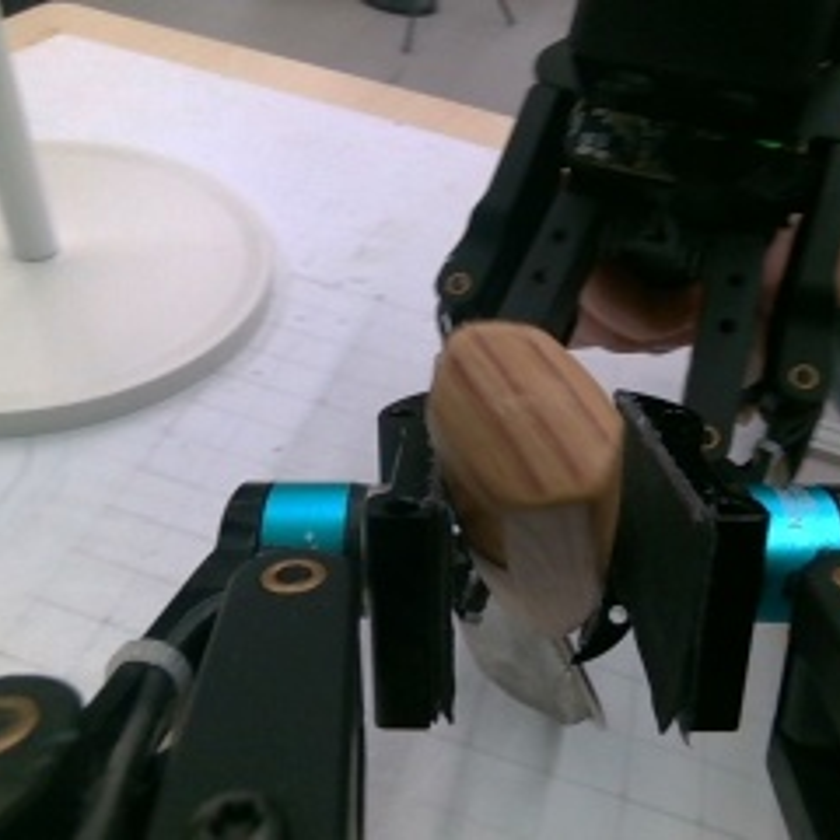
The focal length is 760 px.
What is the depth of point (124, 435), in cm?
28.6
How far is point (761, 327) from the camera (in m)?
0.172
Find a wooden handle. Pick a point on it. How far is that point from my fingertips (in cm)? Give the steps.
Where the fingertips would meet: pixel (528, 461), depth ≈ 11.2 cm
Wooden handle: pixel (523, 418), depth ≈ 8.2 cm
Ahead = object depth − fingertip depth = 8.2 − 11.2 = -3.0 cm
Right of the fingertips ≈ -0.3 cm
Down from the fingertips ≈ -0.6 cm
Straight-line distance = √(ahead² + right² + down²) = √((-3.0)² + (-0.3)² + (-0.6)²) = 3.1 cm
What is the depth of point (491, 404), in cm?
8.3
